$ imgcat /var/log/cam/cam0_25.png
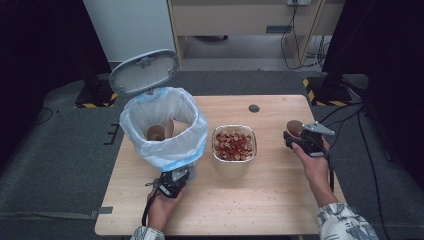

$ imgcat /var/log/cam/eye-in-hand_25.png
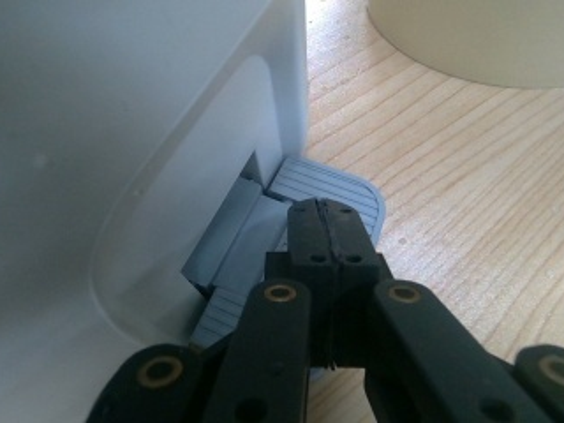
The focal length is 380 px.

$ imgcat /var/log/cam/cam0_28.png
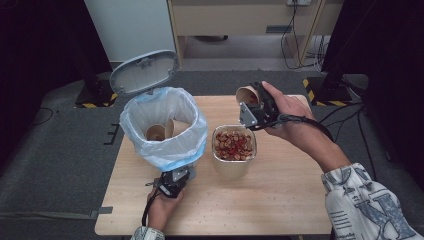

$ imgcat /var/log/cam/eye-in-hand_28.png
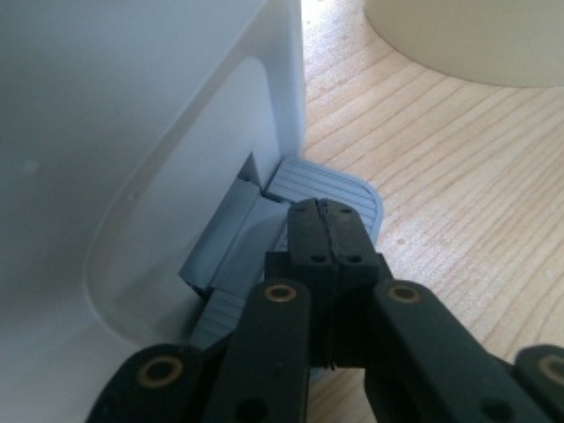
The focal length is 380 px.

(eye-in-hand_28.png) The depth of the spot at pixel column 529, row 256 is 12.1 cm.
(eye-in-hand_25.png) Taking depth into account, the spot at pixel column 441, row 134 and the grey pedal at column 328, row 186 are 5.9 cm apart.
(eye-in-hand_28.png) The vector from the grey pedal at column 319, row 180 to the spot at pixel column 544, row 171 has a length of 8.2 cm.
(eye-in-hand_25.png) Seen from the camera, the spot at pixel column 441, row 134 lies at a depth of 14.8 cm.
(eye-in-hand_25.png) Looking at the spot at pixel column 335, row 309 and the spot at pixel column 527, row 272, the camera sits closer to the spot at pixel column 335, row 309.
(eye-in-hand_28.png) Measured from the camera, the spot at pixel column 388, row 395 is 6.8 cm away.
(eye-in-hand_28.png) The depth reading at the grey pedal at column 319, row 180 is 11.9 cm.
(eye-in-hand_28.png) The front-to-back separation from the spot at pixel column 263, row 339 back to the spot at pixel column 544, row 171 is 7.7 cm.
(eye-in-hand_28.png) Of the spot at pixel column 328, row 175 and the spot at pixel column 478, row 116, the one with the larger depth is the spot at pixel column 478, row 116.
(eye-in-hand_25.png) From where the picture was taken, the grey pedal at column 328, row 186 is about 12.0 cm away.
